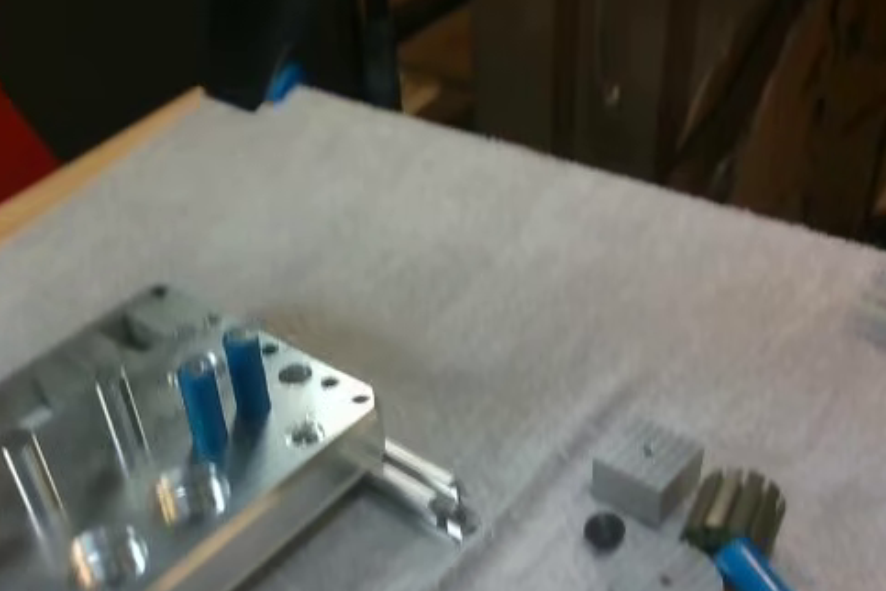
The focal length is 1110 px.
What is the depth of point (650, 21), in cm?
142.8
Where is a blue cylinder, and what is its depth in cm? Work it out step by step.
Location: (243, 345)
Opposite edges: (238, 329), (258, 425)
Size in the image = sqrt((258 - 238)^2 + (425 - 329)^2) = 98 px
True size: about 4.8 cm
Depth = focal length * true size / size in the image = 1110 * 4.8 / 98 = 54.4 cm
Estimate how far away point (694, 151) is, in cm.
127.9
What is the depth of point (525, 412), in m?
0.620
